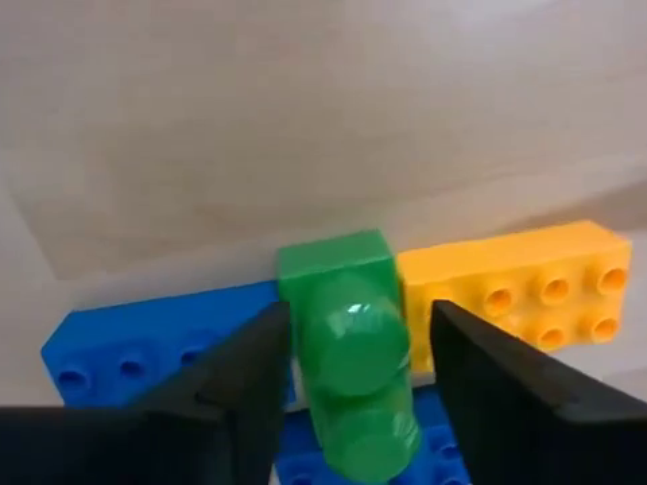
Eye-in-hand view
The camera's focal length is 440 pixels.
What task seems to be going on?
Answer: The gripper seems to be placing or picking up a toy block among other blocks.
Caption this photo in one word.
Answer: Blocks
Between pixel (115, 100) and the blue block at pixel (148, 353), what's the distance? Give it in metres. A rough figure will do. Just the number.
Answer: 0.06
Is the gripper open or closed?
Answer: The gripper is partly open, with its fingers on either side of a block.
